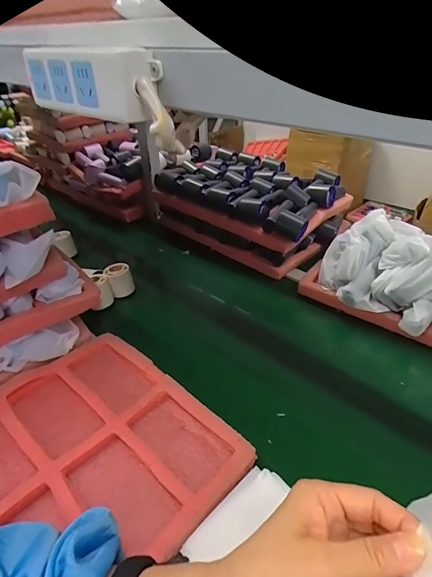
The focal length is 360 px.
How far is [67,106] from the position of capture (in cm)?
34.5

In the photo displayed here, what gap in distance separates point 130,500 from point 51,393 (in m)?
0.216

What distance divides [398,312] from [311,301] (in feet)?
0.598

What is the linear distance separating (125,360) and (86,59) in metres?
0.437

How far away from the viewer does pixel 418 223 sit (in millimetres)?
2521

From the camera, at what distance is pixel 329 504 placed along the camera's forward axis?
0.224m

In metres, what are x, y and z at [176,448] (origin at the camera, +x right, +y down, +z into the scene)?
(-0.052, 0.208, 0.467)

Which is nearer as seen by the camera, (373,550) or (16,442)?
(373,550)

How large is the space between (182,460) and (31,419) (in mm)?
237

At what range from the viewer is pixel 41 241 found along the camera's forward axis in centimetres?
51.6

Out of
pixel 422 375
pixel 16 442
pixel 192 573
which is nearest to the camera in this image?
pixel 192 573

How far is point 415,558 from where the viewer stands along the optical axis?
19.6cm

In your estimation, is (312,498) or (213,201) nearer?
(312,498)

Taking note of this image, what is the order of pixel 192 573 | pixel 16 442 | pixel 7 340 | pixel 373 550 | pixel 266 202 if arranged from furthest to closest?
pixel 266 202, pixel 7 340, pixel 16 442, pixel 192 573, pixel 373 550

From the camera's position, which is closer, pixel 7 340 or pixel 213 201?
pixel 7 340

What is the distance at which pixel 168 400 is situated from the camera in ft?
1.718

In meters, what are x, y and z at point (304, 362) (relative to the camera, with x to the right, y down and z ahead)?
(0.185, 0.156, 0.752)

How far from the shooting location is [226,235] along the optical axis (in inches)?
35.37

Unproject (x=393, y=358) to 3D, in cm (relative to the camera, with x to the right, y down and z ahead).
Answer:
(34.7, 13.7, 70.3)

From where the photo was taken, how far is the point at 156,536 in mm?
385

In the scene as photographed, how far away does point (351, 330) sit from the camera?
72.4cm

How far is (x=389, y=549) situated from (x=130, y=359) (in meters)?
0.465

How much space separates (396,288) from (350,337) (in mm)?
138
